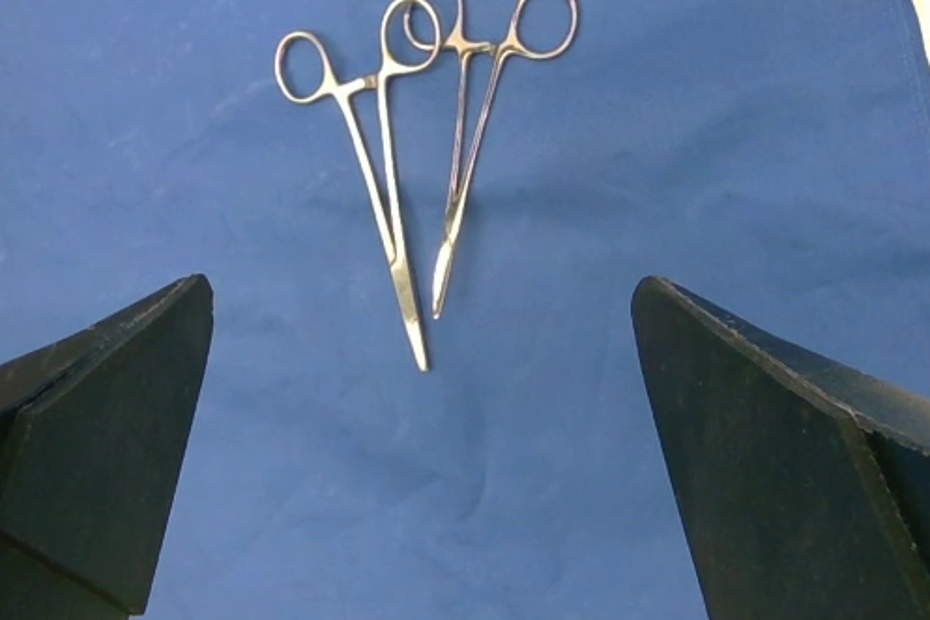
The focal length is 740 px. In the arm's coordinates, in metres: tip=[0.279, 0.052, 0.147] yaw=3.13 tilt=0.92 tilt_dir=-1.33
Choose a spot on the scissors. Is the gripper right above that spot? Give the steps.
Scissors: pixel (335, 90)
Where the gripper would land: (533, 256)
Error right in the image ≈ -0.077 m
Error up in the image ≈ 0.062 m
Image right, in the arm's axes = (cos(yaw), sin(yaw)) = (cos(3.13), sin(3.13)) = (-1.000, 0.012)
Image up, in the arm's axes = (-sin(yaw), cos(yaw)) = (-0.012, -1.000)
Move = error right × image right + error up × image up = -0.077 × (-1.000, 0.012) + 0.062 × (-0.012, -1.000) = (0.076, -0.063) m
Goal = tip + move = (0.279, 0.052) + (0.076, -0.063) = (0.355, -0.011) m
Distance to move = √(0.076² + (-0.063)²) = 0.099 m
Lined up (within 0.02 m)? 0.099 ≥ 0.02, so no
